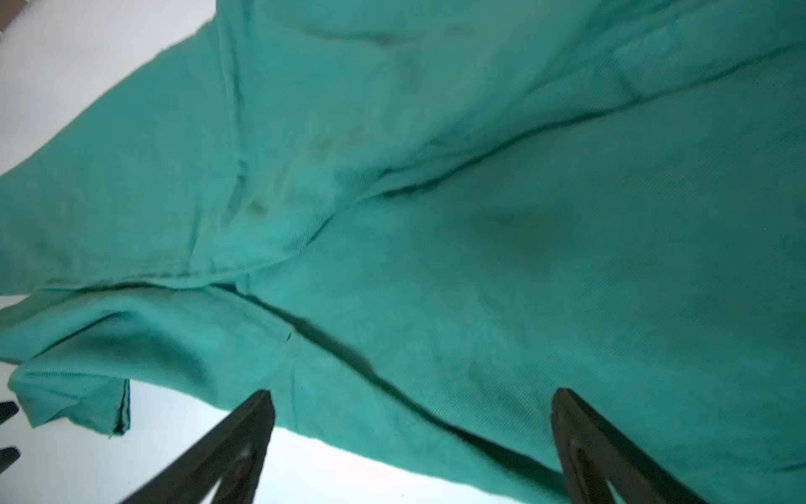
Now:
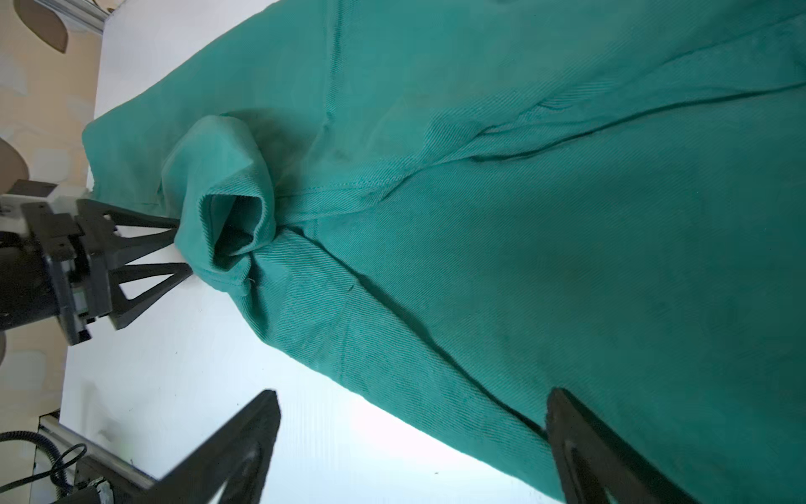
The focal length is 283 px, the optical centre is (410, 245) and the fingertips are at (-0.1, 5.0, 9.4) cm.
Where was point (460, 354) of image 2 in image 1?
[402, 382]
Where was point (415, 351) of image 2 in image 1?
[360, 388]
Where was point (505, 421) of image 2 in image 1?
[445, 439]
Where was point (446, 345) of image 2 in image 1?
[389, 376]
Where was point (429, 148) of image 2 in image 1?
[338, 196]
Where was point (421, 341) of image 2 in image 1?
[363, 378]
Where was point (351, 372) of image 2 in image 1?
[305, 420]
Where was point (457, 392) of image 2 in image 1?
[401, 421]
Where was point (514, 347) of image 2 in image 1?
[447, 366]
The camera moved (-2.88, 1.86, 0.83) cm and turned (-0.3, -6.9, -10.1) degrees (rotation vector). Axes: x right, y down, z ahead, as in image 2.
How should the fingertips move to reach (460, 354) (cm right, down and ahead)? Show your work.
Match in image 1: (402, 382)
Lens distortion: small
With the camera's turn undone = (402, 382) rotated by (0.3, 6.9, 10.1) degrees = (412, 379)
Shift in x = 412 - 460 = -48 px
Pixels from centre = 412 - 410 = 2 px
Depth = (focal length × move right - pixels from centre × move ahead) / shift = (283 × (-2.88) - 2 × 0.83) / (-48) = (-815.04 - 1.66) / (-48) = -816.7 / (-48) = 17.0 cm
Right of the camera ≈ 3.0 cm
Down from the camera ≈ 6.1 cm
From the fingertips = (right, down, depth) - fingertips = (3.0, 6.1, 17.0) - (-0.1, 5.0, 9.4) = (3.1, 1.1, 7.6) cm
Between the fingers? no
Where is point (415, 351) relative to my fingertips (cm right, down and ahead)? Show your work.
Match in image 1: (360, 388)
Lens distortion: small
With the camera's turn undone = (360, 388) rotated by (0.3, 6.9, 10.1) degrees = (371, 376)
Shift in x = 371 - 415 = -44 px
Pixels from centre = 371 - 410 = -39 px
Depth = (focal length × move right - pixels from centre × move ahead) / shift = (283 × (-2.88) - (-39) × 0.83) / (-44) = (-815.04 - (-32.37)) / (-44) = -782.67 / (-44) = 17.8 cm
Right of the camera ≈ 0.4 cm
Down from the camera ≈ 6.3 cm
From the fingertips = (right, down, depth) - fingertips = (0.4, 6.3, 17.8) - (-0.1, 5.0, 9.4) = (0.5, 1.3, 8.4) cm
Between the fingers? no
